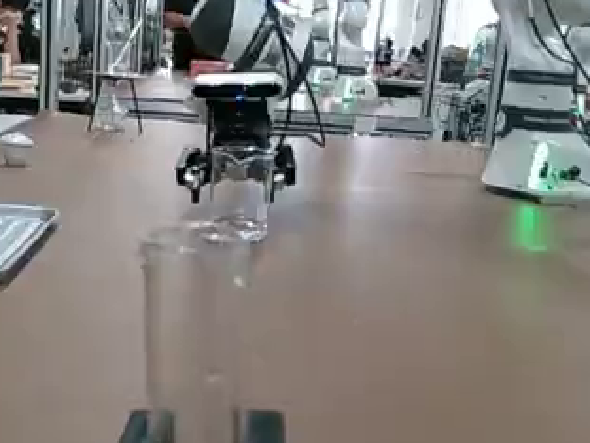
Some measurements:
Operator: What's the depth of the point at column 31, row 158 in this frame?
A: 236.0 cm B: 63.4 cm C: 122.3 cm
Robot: C
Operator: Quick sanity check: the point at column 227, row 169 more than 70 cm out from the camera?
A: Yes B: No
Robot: A
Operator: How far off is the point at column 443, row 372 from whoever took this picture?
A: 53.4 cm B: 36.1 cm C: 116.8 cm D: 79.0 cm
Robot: A
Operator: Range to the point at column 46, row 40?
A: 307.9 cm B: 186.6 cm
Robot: B
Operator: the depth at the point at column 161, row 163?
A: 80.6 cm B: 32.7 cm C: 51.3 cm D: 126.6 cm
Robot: D
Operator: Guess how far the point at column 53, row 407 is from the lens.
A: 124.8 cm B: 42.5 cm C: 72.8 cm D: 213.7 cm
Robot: B
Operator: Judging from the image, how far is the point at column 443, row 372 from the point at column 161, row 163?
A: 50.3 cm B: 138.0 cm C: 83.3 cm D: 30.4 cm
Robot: C
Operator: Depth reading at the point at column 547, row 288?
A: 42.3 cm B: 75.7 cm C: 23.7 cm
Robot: B
